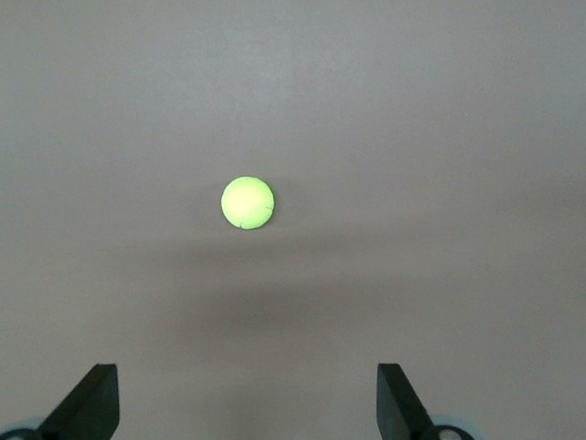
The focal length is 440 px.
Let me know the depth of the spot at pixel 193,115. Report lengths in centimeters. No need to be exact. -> about 57 centimeters
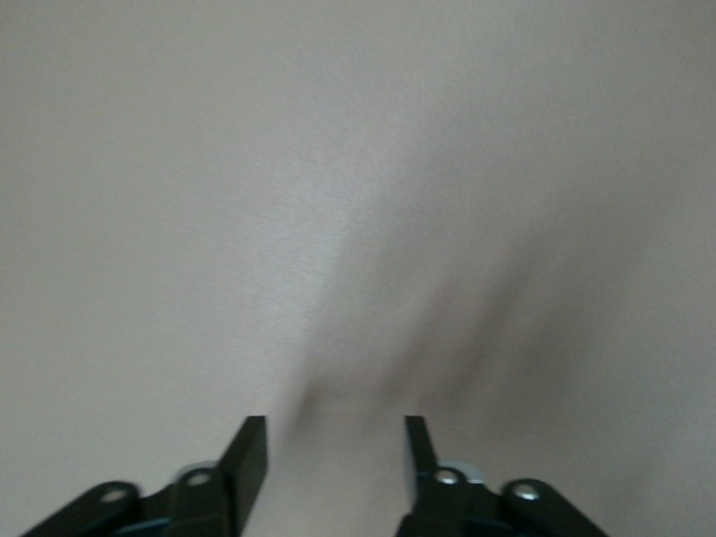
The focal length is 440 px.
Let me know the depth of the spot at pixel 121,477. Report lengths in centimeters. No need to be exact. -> about 21 centimeters
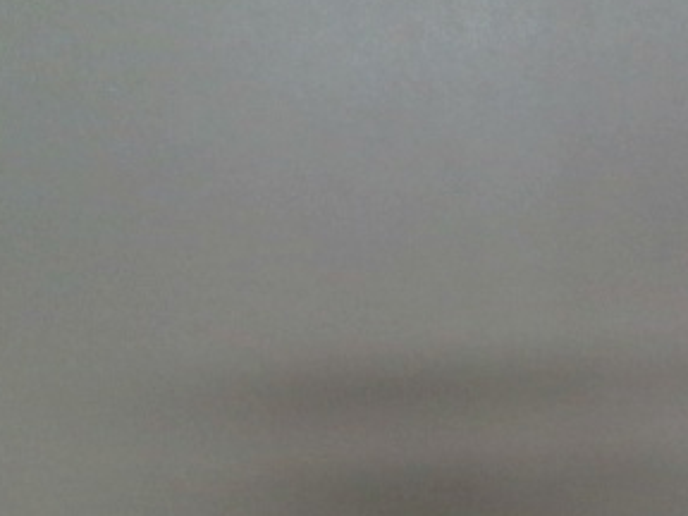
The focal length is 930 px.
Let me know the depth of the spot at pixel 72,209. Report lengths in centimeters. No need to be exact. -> about 62 centimeters
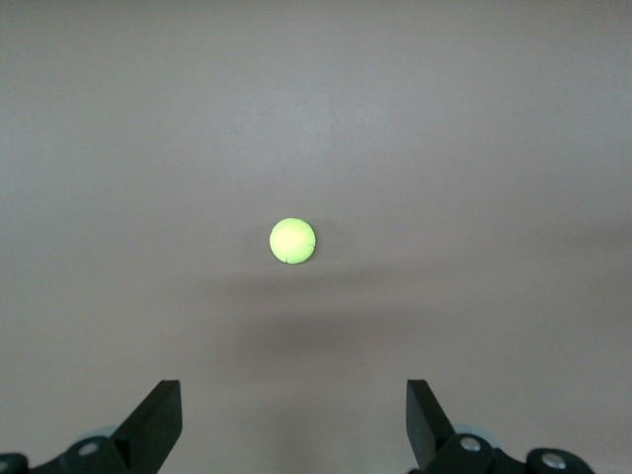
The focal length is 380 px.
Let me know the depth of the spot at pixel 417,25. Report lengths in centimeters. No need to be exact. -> about 55 centimeters
